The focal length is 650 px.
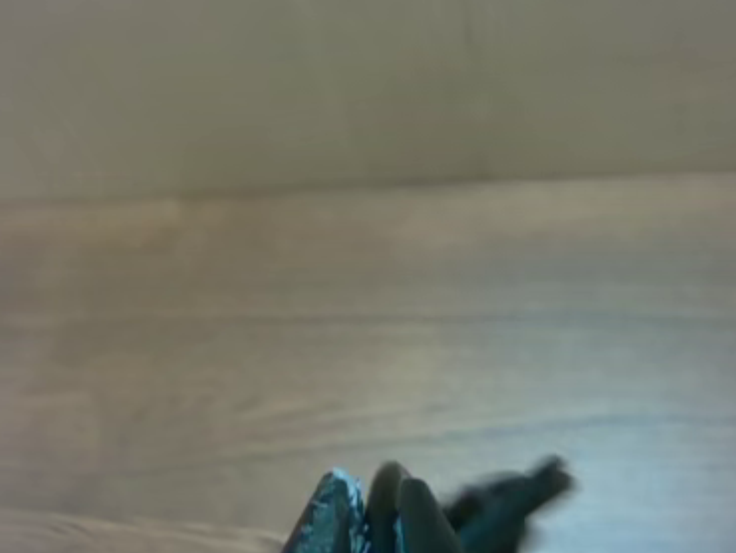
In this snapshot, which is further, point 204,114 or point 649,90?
point 204,114

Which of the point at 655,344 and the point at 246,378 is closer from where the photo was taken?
the point at 655,344

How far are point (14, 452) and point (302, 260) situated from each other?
0.358m

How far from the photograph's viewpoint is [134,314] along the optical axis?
0.736 metres

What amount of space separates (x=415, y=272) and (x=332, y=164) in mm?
158

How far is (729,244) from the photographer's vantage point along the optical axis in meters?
0.603

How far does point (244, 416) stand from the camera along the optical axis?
0.639 m

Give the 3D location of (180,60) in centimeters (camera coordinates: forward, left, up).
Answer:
(62.1, 17.8, 20.6)

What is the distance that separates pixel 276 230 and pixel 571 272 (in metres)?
0.330

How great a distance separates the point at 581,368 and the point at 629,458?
8.7 centimetres

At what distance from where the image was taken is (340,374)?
2.093 ft

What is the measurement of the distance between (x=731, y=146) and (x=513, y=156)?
211 millimetres

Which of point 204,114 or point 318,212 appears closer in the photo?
point 204,114

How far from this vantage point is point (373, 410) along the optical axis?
0.609 metres

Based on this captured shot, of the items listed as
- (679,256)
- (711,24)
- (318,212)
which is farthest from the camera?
(318,212)

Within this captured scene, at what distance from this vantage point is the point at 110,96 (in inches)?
26.59

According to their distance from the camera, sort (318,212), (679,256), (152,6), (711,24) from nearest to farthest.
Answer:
(711,24), (152,6), (679,256), (318,212)

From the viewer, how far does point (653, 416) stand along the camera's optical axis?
543 millimetres

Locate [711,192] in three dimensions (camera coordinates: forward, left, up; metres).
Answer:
(0.635, -0.345, 0.084)

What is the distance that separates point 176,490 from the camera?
2.026 ft

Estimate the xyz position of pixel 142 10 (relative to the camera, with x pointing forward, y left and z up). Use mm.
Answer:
(576, 199, 235)

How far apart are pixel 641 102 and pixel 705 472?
12.92 inches

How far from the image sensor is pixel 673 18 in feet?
1.674
